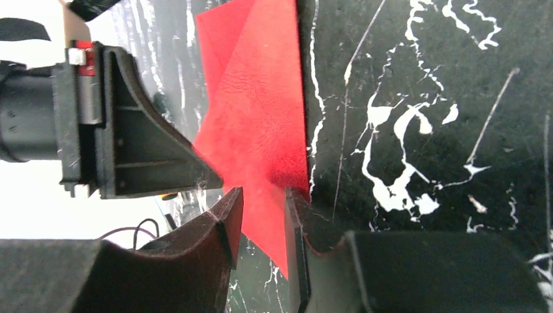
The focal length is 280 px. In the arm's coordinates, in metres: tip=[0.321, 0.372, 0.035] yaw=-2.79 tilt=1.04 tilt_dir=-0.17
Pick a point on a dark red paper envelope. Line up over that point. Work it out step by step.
Dark red paper envelope: at (250, 139)
Where the gripper would land: (287, 183)
Offset right in the image ≈ -0.033 m
Offset up in the image ≈ 0.016 m
Image right, in the arm's axes = (cos(yaw), sin(yaw)) = (cos(-2.79), sin(-2.79)) = (-0.939, -0.344)
Image up, in the arm's axes = (-sin(yaw), cos(yaw)) = (0.344, -0.939)
Move = offset right · image right + offset up · image up = -0.033 · (-0.939, -0.344) + 0.016 · (0.344, -0.939) = (0.036, -0.004) m
New position = tip + move = (0.321, 0.372) + (0.036, -0.004) = (0.357, 0.368) m
Length of the move = √(0.036² + (-0.004)²) = 0.036 m
Lined up to begin with (within 0.02 m)? 0.036 ≥ 0.02, so no
